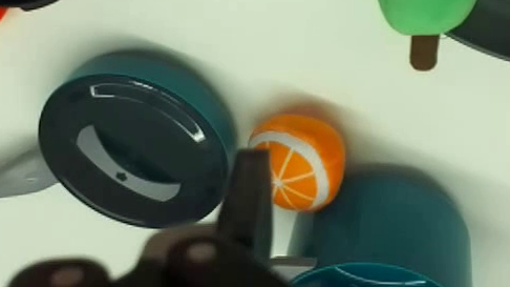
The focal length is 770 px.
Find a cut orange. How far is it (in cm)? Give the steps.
Pixel: (304, 144)
Edges: (283, 114), (323, 205)
Apparent span = sqrt((323 - 283)^2 + (205 - 114)^2) = 99 px
Actual span ≈ 5.4 cm
Distance from the camera = focal length * actual span / apparent span = 770 * 5.4 / 99 = 42.0 cm
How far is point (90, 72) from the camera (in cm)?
42.0
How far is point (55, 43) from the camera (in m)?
0.439
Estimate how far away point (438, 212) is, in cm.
44.0
